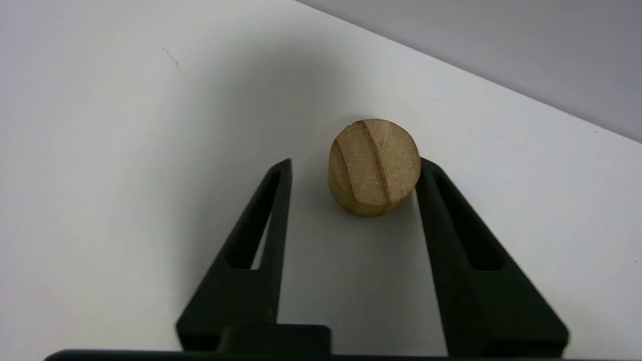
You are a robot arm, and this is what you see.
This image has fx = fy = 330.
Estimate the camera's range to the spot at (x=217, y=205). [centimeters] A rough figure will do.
15

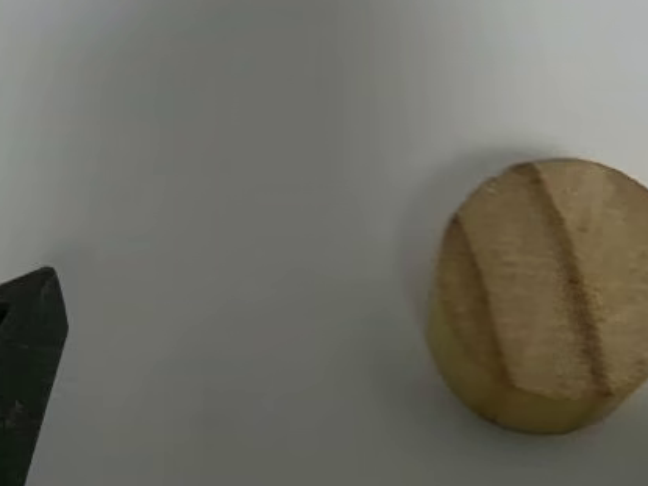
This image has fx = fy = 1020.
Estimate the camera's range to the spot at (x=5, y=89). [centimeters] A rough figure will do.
19

